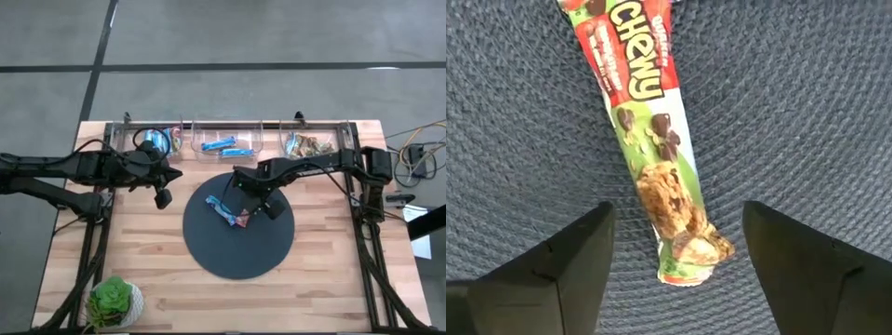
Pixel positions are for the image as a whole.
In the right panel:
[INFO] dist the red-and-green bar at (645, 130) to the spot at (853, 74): 10.0cm
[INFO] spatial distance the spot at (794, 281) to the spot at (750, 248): 2.5cm
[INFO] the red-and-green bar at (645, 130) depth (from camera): 10.2cm
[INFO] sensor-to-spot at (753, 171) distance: 13.7cm
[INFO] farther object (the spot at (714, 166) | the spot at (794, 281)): The spot at (714, 166)
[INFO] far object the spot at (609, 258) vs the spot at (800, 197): The spot at (800, 197)
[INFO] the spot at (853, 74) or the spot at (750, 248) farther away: The spot at (853, 74)
